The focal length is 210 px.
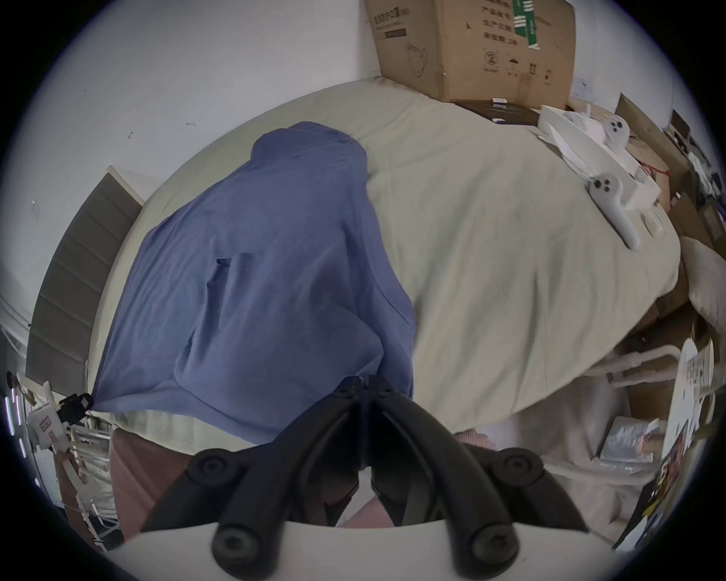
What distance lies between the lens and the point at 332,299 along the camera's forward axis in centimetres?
18.6

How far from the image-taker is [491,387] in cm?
13.2

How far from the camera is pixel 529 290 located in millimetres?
155

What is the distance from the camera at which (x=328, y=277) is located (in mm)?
197

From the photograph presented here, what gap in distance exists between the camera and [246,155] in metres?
0.419

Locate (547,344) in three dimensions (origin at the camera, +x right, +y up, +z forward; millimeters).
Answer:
(155, -44, 132)

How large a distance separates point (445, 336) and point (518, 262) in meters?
0.105

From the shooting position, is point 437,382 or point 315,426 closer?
point 315,426

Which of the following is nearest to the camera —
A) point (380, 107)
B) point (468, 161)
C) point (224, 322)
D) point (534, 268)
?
point (534, 268)

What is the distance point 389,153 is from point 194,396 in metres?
0.415

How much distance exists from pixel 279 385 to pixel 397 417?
13.6 cm

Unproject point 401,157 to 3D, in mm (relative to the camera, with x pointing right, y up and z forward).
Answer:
(55, 195, 271)

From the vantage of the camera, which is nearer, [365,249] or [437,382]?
[437,382]

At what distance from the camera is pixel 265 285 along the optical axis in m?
0.207

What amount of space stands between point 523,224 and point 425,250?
0.397ft

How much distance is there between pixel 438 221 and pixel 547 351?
0.531 feet

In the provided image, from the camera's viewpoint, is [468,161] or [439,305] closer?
[439,305]

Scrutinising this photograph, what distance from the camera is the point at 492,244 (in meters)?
0.183

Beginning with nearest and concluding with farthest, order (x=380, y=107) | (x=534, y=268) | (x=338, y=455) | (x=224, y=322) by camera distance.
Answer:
(x=338, y=455) < (x=534, y=268) < (x=224, y=322) < (x=380, y=107)

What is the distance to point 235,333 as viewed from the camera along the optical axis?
19.1 cm

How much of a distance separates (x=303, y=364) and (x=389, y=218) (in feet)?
0.550

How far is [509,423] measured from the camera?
0.408 ft

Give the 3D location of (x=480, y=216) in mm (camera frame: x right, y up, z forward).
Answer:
(126, 80, 199)
